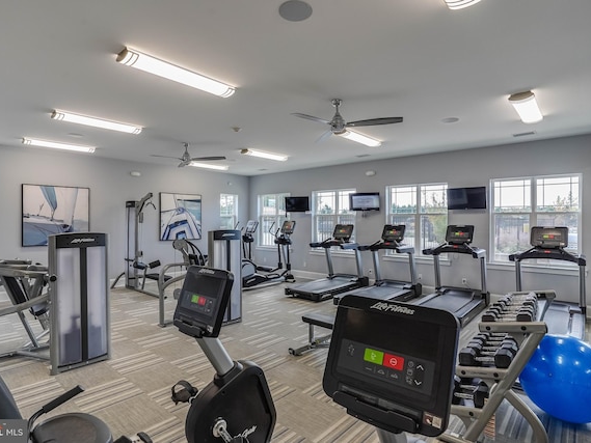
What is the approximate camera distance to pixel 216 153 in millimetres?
7041

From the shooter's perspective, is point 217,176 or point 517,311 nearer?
point 517,311

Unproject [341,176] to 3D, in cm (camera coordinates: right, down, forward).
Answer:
(108, -106, 853)

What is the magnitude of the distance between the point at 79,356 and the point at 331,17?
3795 millimetres

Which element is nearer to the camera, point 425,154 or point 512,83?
point 512,83

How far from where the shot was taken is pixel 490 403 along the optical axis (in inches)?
87.1

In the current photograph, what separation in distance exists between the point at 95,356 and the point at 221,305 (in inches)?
113

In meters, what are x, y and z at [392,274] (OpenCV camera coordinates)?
(2.07, 1.14, 7.72)

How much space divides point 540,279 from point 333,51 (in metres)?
5.39

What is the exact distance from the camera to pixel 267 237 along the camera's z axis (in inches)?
407

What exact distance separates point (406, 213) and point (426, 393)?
277 inches

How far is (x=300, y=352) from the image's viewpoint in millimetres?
3954

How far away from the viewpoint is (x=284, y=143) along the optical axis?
20.3 feet

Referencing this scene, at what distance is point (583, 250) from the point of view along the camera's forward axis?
18.6 feet

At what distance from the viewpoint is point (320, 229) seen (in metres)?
9.09

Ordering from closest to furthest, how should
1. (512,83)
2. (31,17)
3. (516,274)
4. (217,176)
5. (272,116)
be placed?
(31,17), (512,83), (272,116), (516,274), (217,176)

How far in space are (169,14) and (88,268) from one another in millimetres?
2560

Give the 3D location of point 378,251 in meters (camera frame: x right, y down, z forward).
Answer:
(1.83, 0.67, 7.94)

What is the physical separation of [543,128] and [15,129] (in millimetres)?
7645

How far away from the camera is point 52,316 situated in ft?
11.0

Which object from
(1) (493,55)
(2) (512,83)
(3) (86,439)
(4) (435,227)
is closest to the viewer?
(3) (86,439)

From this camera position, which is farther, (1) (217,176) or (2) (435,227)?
(1) (217,176)

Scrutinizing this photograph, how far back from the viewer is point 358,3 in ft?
7.35
